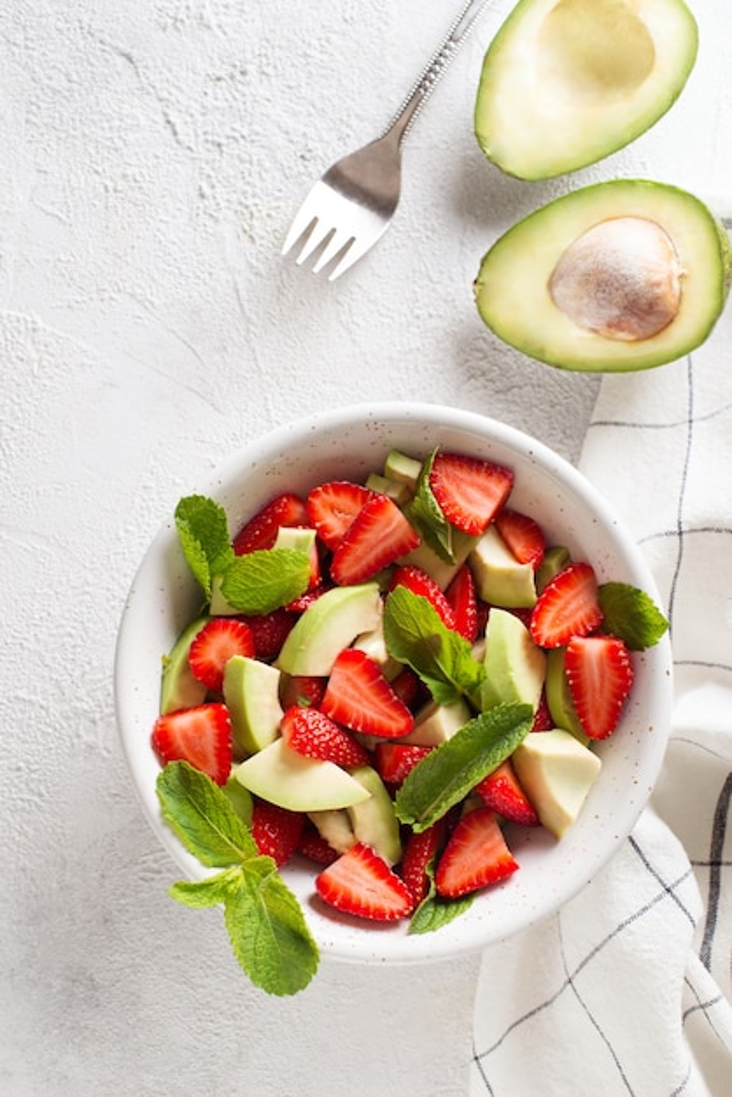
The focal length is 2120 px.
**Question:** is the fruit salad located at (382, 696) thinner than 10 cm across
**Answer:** No.

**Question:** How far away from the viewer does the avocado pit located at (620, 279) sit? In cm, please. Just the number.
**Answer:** 72.3

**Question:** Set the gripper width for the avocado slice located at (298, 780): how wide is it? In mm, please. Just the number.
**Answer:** 18

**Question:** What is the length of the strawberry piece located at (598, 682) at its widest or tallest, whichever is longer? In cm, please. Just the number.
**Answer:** 3.3

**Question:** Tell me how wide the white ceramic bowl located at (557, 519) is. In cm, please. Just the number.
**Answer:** 17.9

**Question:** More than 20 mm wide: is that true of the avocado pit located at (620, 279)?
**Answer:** Yes.

